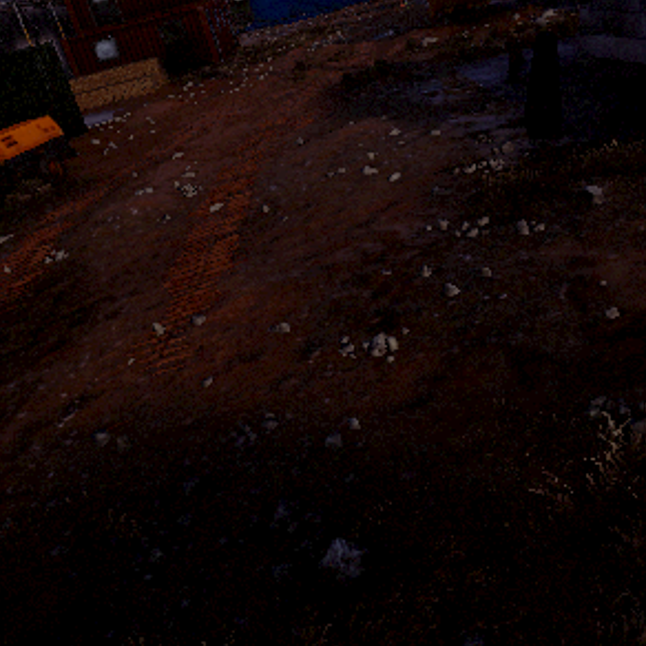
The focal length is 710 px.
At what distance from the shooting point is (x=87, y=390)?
585 centimetres

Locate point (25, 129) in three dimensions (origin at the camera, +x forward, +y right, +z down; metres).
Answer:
(13.63, -5.58, -3.70)

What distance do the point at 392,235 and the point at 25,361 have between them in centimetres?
365

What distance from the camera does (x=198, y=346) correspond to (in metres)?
5.99

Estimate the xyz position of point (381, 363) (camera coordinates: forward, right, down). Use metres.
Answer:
(4.99, 0.42, 0.27)

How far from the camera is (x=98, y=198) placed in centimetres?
1166

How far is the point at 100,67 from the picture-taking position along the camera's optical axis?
3034cm

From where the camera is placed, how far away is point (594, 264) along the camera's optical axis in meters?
5.41

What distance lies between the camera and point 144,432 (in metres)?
5.11

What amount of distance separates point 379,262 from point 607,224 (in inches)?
81.3

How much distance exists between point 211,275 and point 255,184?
3.34 meters

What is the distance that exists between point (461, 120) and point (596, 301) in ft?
20.9

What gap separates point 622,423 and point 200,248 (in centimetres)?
548

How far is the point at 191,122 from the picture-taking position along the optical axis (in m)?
17.9

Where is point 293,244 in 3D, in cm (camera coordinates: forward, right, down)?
(782, -31, -89)

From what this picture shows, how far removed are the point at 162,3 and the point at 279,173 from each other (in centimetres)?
2532

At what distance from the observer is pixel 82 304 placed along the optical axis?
7.69 metres

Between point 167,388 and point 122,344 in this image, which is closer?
point 167,388

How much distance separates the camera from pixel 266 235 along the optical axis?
8.34 meters
